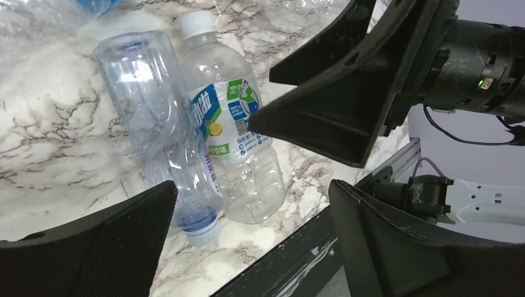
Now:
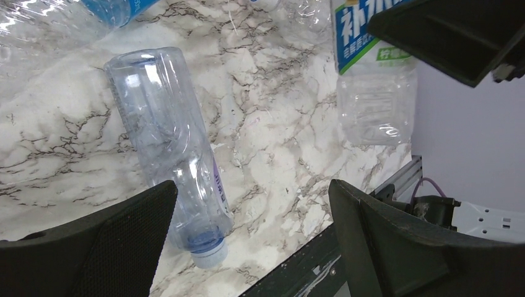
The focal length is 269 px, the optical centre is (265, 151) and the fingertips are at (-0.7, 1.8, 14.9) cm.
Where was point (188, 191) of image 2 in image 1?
[181, 174]
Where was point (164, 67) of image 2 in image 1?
[150, 52]
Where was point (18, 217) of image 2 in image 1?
[17, 199]
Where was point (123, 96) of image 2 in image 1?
[113, 81]
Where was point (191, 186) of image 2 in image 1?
[184, 169]
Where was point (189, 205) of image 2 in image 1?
[183, 188]
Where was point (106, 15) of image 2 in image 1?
[86, 1]
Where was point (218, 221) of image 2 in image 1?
[209, 200]
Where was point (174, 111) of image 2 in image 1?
[164, 96]
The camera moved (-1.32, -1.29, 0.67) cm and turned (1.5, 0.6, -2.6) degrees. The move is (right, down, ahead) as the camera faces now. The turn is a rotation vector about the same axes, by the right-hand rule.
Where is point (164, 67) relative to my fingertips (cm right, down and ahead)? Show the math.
Same point in image 1: (150, 52)
Lens distortion: small
With the camera's turn undone = (150, 52) rotated by (-1.5, -0.6, 2.6) degrees = (152, 54)
Disparity in y = 54 - 67 = -13 px
Pixels from centre = 54 - 151 = -97 px
Depth = (focal length × move down - pixels from centre × move ahead) / disparity = (269 × (-1.29) - (-97) × 0.67) / (-13) = (-347.01 - (-64.99)) / (-13) = -282.02 / (-13) = 21.7 cm
Right of the camera = (x - centre x) × depth / focal length = (164 - 265) × 21.7 / 269 = -8.1 cm
Down from the camera = (y - centre y) × depth / focal length = (67 - 151) × 21.7 / 269 = -6.8 cm
Offset = (right, down, depth) - fingertips = (-8.1, -6.8, 21.7) - (-0.7, 1.8, 14.9) = (-7.4, -8.6, 6.8) cm
Is that point where the fingertips would close? no
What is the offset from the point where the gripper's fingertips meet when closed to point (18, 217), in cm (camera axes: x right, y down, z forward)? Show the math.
Same point in image 1: (17, 199)
Lens distortion: small
With the camera's turn undone = (17, 199) rotated by (-1.5, -0.6, 2.6) degrees = (8, 195)
Disparity in y = 195 - 217 = -22 px
Pixels from centre = 195 - 151 = 44 px
Depth = (focal length × move down - pixels from centre × move ahead) / disparity = (269 × (-1.29) - 44 × 0.67) / (-22) = (-347.01 - 29.48) / (-22) = -376.49 / (-22) = 17.1 cm
Right of the camera = (x - centre x) × depth / focal length = (18 - 265) × 17.1 / 269 = -15.7 cm
Down from the camera = (y - centre y) × depth / focal length = (217 - 151) × 17.1 / 269 = 4.2 cm
Offset = (right, down, depth) - fingertips = (-15.7, 4.2, 17.1) - (-0.7, 1.8, 14.9) = (-15.0, 2.4, 2.2) cm
Is that point where the fingertips would close? no
